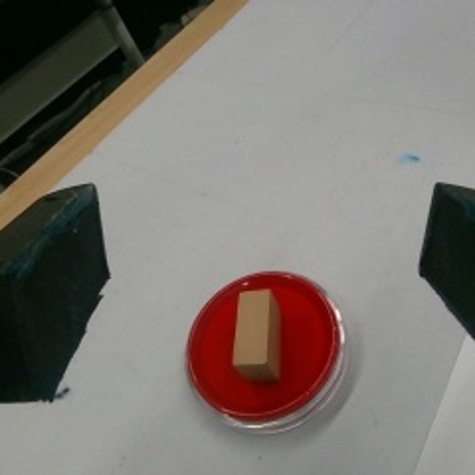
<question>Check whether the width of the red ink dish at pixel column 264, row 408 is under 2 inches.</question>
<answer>Nope.</answer>
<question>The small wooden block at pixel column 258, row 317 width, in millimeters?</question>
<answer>About 20 millimeters.</answer>
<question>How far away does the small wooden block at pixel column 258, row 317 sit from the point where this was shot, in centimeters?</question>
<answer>About 19.0 centimeters.</answer>
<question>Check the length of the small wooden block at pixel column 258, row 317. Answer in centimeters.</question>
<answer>About 3.9 centimeters.</answer>
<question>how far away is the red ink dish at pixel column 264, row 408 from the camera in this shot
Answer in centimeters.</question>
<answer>About 18.8 centimeters.</answer>
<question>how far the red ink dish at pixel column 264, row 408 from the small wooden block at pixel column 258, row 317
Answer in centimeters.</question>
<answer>About 4.0 centimeters.</answer>
